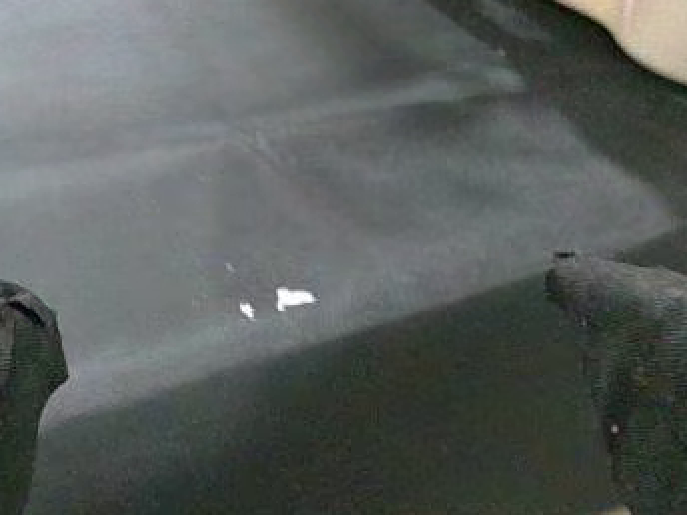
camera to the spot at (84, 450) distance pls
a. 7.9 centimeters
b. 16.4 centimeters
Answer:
b
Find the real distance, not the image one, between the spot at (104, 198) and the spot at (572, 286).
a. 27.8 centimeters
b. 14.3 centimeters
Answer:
b
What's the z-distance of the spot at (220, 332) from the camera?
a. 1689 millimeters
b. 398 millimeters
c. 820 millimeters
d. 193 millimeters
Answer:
d
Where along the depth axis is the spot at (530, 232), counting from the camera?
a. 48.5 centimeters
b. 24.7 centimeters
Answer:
b
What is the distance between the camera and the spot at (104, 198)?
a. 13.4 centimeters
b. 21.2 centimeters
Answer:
b
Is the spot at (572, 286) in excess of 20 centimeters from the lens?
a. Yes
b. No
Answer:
b
